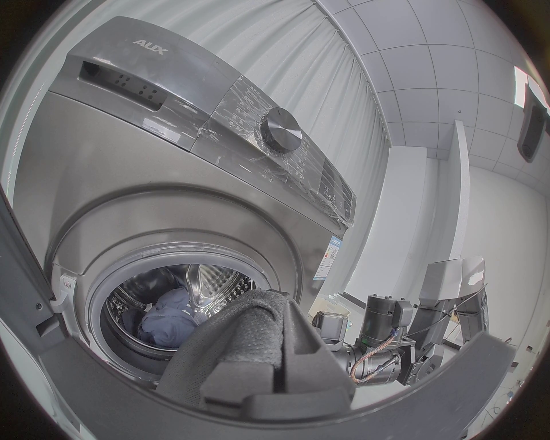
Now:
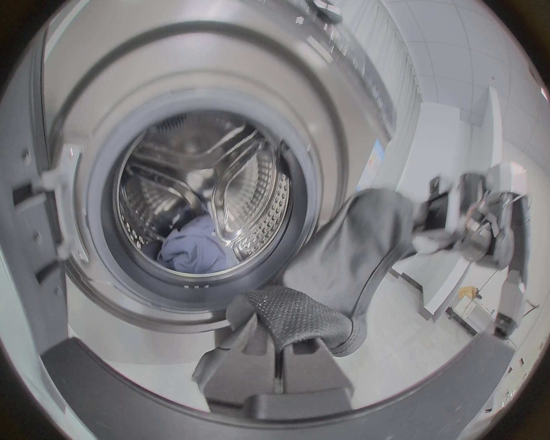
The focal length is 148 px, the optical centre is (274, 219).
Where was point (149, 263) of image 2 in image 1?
[134, 342]
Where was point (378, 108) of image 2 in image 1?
[333, 211]
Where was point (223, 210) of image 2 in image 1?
[197, 281]
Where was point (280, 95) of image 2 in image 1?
[234, 236]
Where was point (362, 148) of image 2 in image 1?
[316, 249]
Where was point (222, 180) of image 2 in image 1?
hidden
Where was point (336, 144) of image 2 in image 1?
[289, 257]
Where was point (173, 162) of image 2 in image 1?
hidden
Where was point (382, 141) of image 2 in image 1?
[339, 234]
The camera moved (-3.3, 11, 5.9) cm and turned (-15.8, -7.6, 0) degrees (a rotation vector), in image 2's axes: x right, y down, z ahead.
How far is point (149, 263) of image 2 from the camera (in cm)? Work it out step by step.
Same point in image 1: (134, 342)
Lens distortion: too large to triangulate
Estimated depth ≈ 20.7 cm
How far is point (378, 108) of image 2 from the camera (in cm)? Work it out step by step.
Same point in image 1: (333, 211)
Lens distortion: too large to triangulate
Estimated depth ≈ 19.3 cm
